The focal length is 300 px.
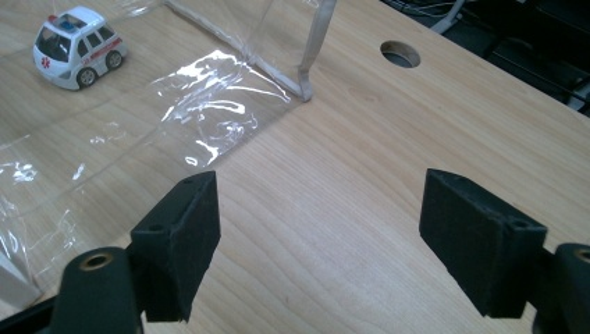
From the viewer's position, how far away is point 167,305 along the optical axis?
0.066m

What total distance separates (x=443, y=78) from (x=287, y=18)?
7.41 inches

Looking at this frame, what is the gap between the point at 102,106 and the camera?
23.7 centimetres

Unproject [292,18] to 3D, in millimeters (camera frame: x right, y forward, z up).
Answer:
(-2, 348, 171)

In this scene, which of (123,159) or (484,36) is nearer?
(123,159)

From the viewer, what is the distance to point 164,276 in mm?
65

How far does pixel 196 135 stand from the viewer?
0.238 m

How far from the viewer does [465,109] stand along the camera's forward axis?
1.025ft

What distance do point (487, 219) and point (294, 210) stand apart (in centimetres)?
15.7

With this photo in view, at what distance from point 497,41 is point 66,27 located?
149.9cm

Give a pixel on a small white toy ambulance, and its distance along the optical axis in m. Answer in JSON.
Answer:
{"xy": [78, 46], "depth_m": 0.224}

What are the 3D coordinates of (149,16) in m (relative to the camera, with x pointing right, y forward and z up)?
(-0.148, 0.307, 0.154)

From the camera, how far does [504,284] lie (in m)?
0.067

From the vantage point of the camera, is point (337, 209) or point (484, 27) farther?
point (484, 27)

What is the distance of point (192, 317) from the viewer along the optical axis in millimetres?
172

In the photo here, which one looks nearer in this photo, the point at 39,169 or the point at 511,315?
the point at 511,315

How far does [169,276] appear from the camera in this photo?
0.212 ft

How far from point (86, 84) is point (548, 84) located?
1873 mm
